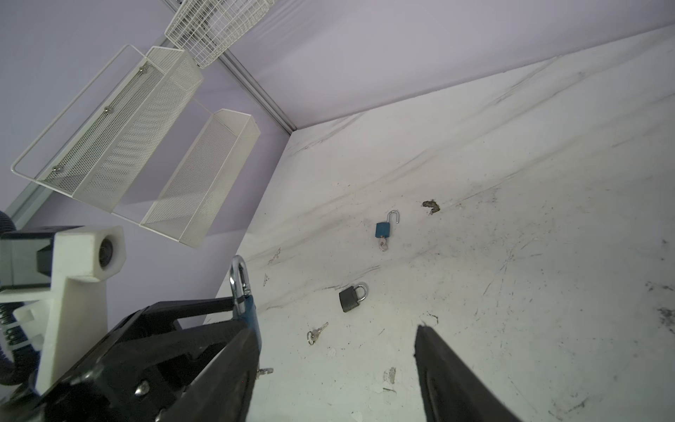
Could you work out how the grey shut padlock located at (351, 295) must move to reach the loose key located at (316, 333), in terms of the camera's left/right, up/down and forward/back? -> Left by 5.8cm, then down by 6.8cm, then forward by 1.7cm
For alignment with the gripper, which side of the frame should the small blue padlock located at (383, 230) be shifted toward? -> Left
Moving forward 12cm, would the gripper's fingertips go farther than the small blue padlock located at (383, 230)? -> No
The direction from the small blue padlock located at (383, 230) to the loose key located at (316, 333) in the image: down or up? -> Down
